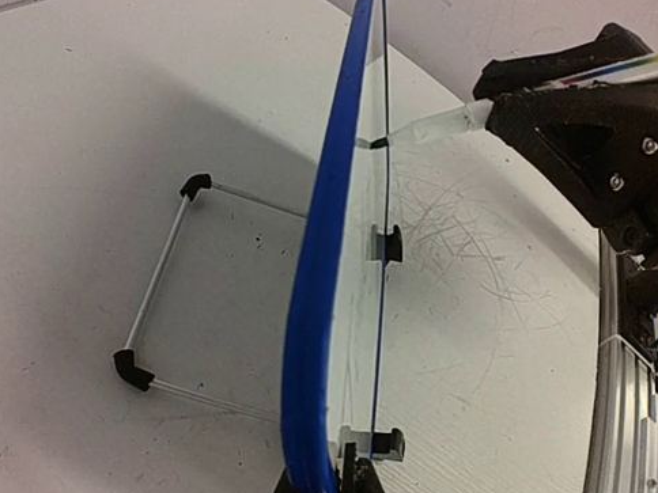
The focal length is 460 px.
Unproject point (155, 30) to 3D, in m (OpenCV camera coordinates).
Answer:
(-0.184, -0.228, 0.430)

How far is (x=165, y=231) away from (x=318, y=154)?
7.09 inches

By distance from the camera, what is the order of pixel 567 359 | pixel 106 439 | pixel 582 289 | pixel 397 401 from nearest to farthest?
1. pixel 106 439
2. pixel 397 401
3. pixel 567 359
4. pixel 582 289

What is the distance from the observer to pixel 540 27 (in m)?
0.59

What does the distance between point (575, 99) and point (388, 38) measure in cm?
64.6

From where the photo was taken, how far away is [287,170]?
39.0cm

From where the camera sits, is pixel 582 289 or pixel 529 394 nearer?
pixel 529 394

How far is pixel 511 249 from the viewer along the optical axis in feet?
1.61

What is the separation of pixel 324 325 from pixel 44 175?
29.1cm

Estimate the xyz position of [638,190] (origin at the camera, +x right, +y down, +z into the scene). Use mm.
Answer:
(124, -22, 156)

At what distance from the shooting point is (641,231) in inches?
6.34

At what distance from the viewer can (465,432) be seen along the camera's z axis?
0.31 metres

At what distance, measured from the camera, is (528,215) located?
0.56 meters

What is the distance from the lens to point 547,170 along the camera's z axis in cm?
15.9

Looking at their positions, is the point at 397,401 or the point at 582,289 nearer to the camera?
the point at 397,401

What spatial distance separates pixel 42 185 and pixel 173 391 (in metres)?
0.16

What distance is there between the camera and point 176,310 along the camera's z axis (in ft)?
0.88

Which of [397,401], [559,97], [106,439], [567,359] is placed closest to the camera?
[559,97]

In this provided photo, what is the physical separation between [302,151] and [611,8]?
1.696 feet

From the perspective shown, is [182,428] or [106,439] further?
[182,428]

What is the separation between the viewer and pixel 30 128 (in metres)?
0.29

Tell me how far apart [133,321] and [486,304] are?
0.30 meters

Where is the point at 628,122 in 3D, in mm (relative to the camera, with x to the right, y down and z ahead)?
(106, -43, 136)
